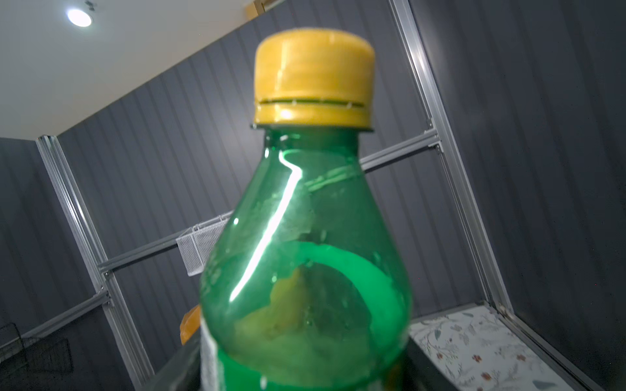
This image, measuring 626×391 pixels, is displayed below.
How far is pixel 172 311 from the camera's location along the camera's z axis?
31.07 inches

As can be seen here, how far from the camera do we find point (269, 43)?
67 mm

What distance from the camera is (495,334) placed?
19.63 inches

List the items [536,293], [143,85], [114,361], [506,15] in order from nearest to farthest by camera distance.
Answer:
[506,15] < [536,293] < [143,85] < [114,361]

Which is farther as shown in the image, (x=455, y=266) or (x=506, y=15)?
(x=455, y=266)

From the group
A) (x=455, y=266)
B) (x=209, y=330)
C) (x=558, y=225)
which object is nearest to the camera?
(x=209, y=330)

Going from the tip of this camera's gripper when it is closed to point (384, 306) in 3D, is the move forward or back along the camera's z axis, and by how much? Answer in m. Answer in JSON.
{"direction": "back", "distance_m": 0.032}

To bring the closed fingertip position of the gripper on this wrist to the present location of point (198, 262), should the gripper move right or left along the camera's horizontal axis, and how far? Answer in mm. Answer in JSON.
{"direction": "left", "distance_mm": 283}

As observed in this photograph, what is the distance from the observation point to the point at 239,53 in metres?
0.645

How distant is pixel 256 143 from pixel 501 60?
56.1 centimetres

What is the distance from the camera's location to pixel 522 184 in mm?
392

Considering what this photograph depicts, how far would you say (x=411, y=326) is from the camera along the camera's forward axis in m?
0.609

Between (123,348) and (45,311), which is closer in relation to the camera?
(45,311)

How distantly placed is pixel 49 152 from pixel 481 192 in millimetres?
1324

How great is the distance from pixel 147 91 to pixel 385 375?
0.894 metres

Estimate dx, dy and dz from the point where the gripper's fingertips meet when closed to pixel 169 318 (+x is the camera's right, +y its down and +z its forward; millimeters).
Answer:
(-479, 385, 701)

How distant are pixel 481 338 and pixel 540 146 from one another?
0.421 m

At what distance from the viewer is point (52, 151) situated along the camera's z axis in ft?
2.492

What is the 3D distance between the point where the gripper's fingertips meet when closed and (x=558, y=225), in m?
0.488

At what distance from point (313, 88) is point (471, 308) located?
0.764m

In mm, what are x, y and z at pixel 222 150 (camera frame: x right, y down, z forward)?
(-248, -120, 689)

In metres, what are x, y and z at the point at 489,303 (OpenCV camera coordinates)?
(0.524, 0.295, 0.609)

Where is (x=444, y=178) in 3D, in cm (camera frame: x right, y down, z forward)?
(39.3, -3.1, 60.3)

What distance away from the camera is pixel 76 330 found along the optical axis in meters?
0.688

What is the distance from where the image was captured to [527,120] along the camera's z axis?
0.339m

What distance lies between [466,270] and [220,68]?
0.902 meters

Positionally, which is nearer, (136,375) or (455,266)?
(455,266)
